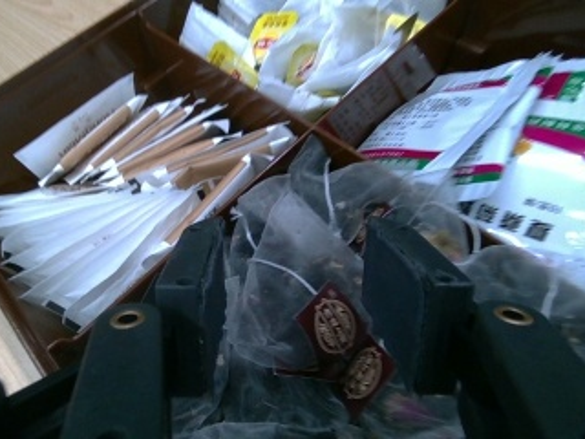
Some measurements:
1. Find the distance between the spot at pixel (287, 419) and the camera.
11.6 centimetres.
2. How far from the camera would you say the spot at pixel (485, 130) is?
15.7 centimetres.
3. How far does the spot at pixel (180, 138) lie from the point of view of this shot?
17.9 centimetres.
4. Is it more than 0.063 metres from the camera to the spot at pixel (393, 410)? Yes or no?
Yes.
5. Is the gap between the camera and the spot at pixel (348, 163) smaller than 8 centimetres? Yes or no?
No.
